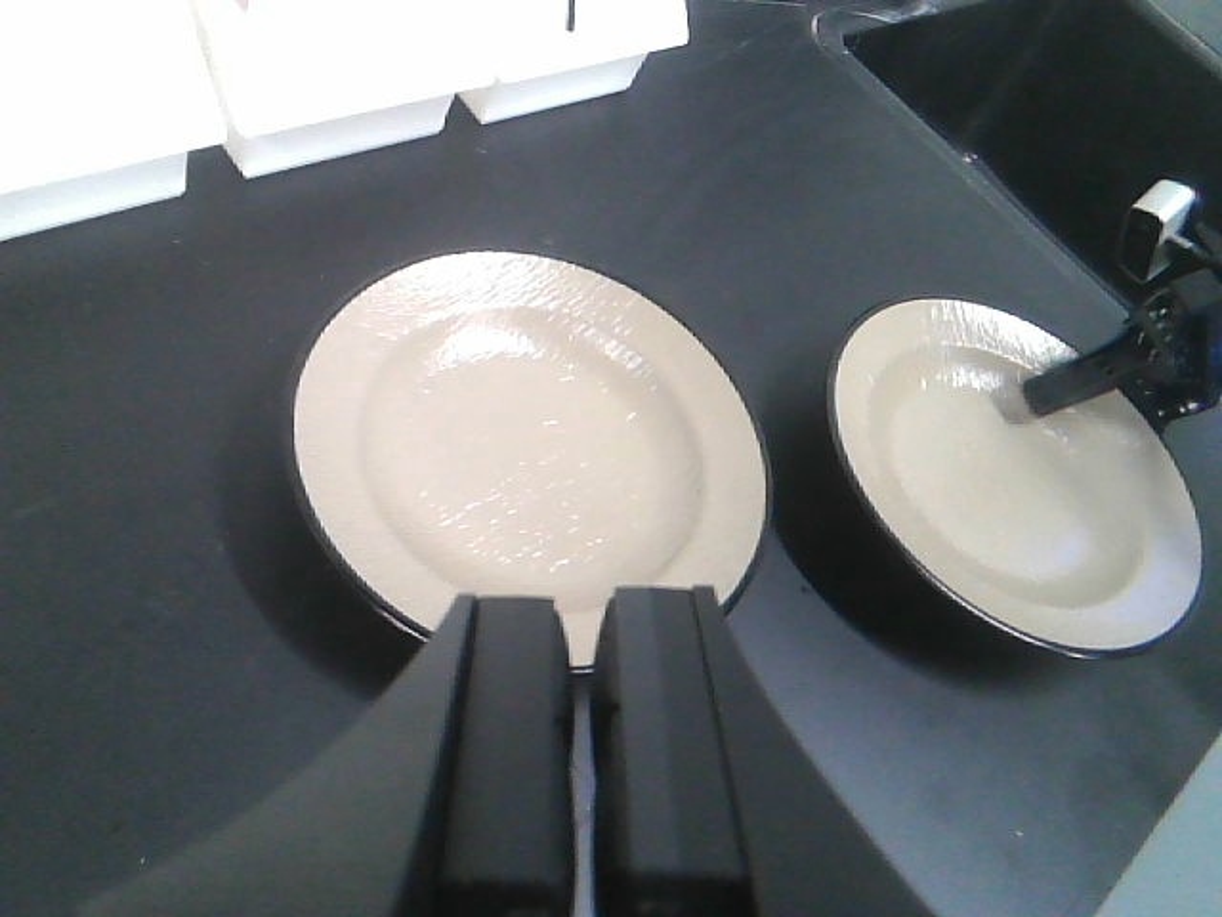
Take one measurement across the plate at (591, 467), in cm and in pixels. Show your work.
Actual size ≈ 20.6 cm
Endpoints: (294, 408), (764, 502)
Apparent size = √((764 - 294)² + (502 - 408)²) = 479 px
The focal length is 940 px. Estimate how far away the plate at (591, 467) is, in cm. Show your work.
Depth = focal length · actual size / apparent size = 940 · 20.6 / 479 = 40.4 cm
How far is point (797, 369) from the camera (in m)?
0.578
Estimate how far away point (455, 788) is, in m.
0.084
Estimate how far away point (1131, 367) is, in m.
0.527
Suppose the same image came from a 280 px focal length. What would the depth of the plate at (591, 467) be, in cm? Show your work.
Depth = focal length · actual size / apparent size = 280 · 20.6 / 479 = 12.0 cm
